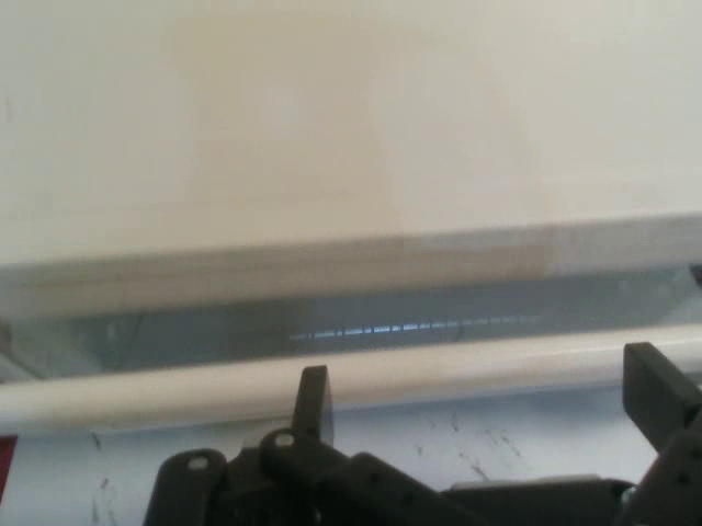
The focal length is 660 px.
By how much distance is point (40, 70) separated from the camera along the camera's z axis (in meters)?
0.282

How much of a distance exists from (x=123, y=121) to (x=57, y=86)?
0.109 feet

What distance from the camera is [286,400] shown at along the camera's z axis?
24.5 cm

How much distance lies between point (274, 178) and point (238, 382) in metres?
0.083

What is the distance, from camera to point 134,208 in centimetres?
25.9

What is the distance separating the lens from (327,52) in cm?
29.5

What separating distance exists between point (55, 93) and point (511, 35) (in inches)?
7.87

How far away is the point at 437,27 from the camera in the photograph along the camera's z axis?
0.995 ft

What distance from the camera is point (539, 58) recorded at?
0.981ft

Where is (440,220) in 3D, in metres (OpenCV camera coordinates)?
(0.035, -0.017, 0.264)

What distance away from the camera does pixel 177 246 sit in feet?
0.833

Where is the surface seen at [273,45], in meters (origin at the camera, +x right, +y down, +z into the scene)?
(-0.034, -0.096, 0.294)

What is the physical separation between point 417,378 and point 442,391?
1.2 centimetres

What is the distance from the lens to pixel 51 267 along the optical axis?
25.2 cm

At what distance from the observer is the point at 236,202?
0.861 ft

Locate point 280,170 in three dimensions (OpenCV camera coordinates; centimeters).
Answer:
(-2.9, -3.7, 26.9)

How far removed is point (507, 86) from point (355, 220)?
9.5 cm

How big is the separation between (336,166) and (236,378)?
9.4 cm
